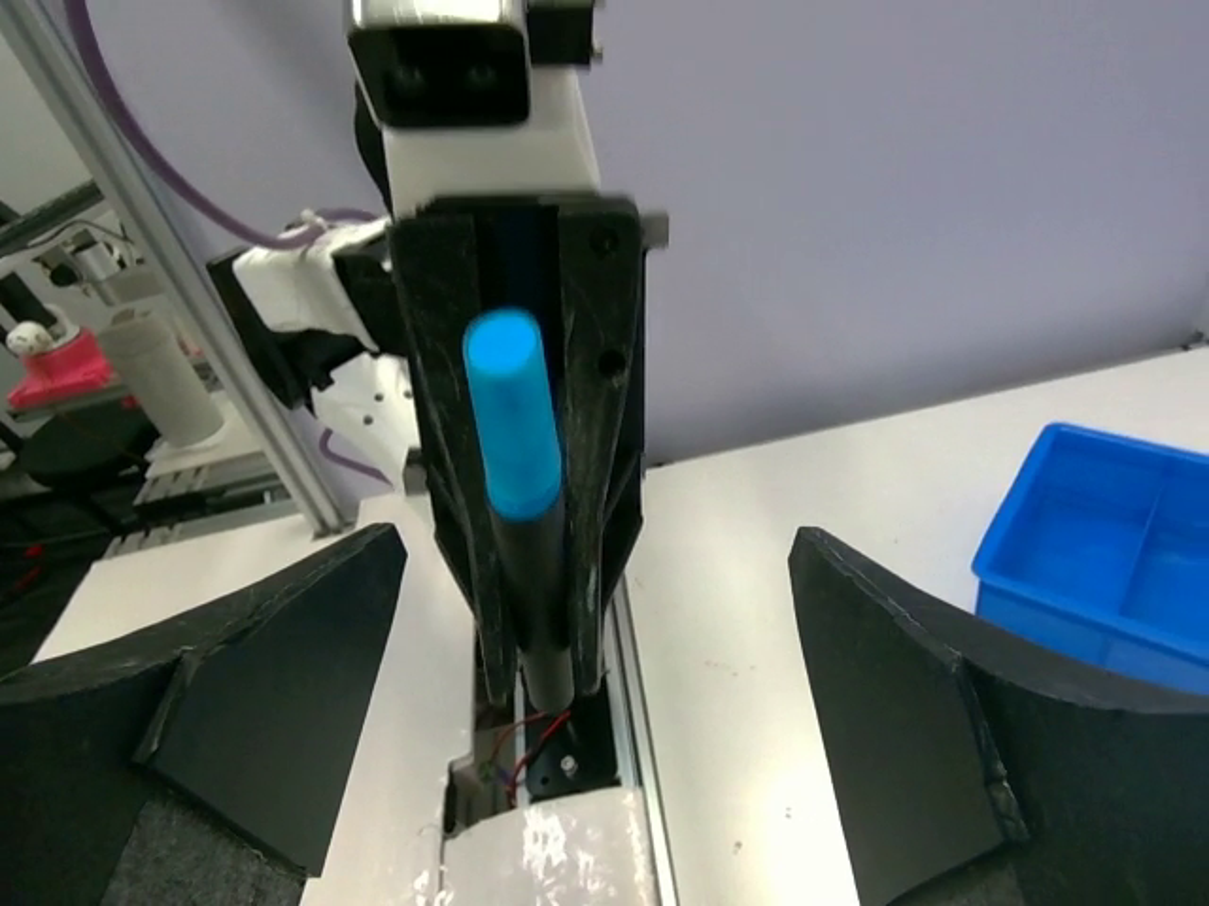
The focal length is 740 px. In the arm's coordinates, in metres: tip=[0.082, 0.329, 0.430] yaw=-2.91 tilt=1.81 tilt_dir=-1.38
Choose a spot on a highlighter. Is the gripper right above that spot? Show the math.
Highlighter: at (510, 435)
Spot straight below the gripper: below the picture
Error right in the picture ≈ -0.011 m
Error up in the picture ≈ 0.006 m
Picture right, in the arm's axes = (cos(yaw), sin(yaw)) = (cos(-2.91), sin(-2.91)) = (-0.973, -0.230)
Picture up, in the arm's axes = (-sin(yaw), cos(yaw)) = (0.230, -0.973)
Move = error right * picture right + error up * picture up = -0.011 * (-0.973, -0.230) + 0.006 * (0.230, -0.973) = (0.012, -0.003) m
Goal = tip + move = (0.082, 0.329) + (0.012, -0.003) = (0.094, 0.326) m
Length of the move = sqrt(0.012^2 + (-0.003)^2) = 0.012 m
Lined up (within 0.02 m)? 0.012 < 0.02, so yes
